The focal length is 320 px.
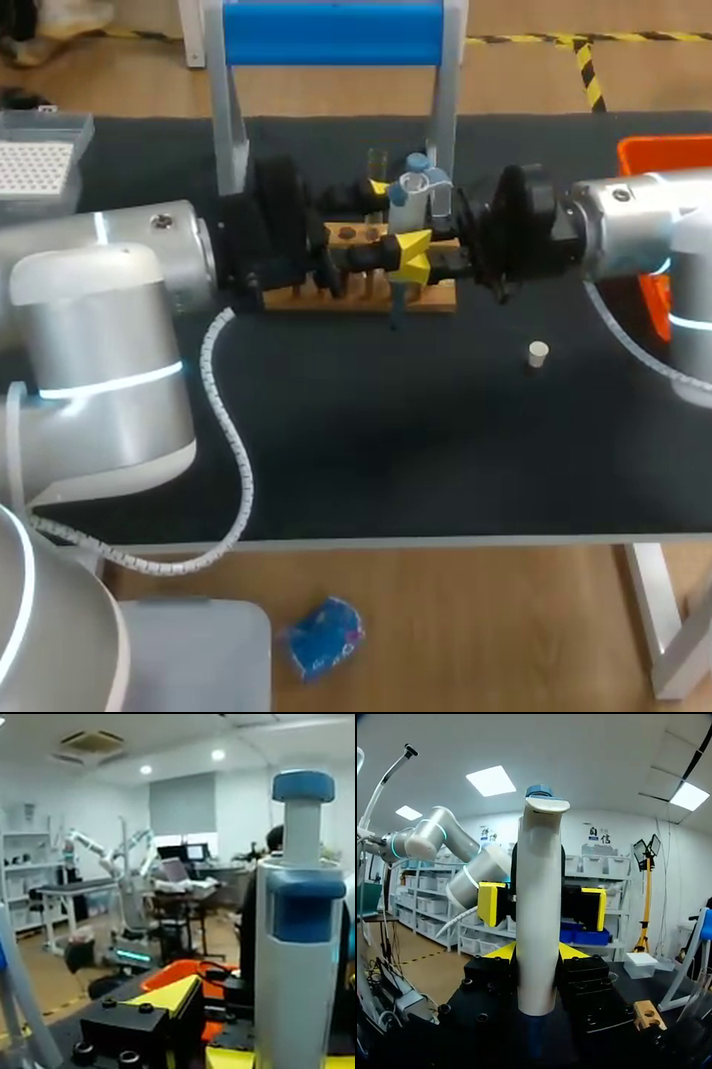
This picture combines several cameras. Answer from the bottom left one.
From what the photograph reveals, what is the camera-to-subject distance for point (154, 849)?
11.636 feet

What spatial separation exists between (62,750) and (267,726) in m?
2.941

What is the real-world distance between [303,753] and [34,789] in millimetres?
4351

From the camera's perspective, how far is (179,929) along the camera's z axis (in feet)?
9.754

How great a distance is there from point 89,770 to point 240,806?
2775 millimetres

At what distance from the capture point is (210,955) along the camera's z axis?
317.4 cm

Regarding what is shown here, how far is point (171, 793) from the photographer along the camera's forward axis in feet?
20.413

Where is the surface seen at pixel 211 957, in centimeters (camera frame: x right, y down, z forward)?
(32.3, 65.4, 311.2)

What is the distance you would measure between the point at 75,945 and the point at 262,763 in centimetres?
462.3

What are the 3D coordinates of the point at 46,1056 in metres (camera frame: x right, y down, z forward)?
(-0.183, 0.206, 0.345)

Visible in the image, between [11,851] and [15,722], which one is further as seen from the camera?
[11,851]

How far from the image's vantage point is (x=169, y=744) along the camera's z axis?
13.543 ft

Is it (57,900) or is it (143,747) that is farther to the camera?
(57,900)

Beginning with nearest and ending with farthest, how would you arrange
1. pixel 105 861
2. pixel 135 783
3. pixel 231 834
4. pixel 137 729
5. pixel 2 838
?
1. pixel 105 861
2. pixel 137 729
3. pixel 2 838
4. pixel 231 834
5. pixel 135 783

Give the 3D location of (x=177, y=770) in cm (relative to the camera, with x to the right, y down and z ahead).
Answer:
(-7.8, -218.9, 555.3)

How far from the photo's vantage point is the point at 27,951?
3585 millimetres

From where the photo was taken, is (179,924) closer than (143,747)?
Yes

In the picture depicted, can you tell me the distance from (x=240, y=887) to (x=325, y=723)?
7.747ft

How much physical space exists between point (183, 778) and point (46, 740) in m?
3.102

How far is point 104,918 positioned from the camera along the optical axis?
531.5cm

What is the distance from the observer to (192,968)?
662 millimetres

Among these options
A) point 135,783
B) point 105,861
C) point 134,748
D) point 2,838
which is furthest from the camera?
point 135,783

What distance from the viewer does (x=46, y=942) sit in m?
3.985
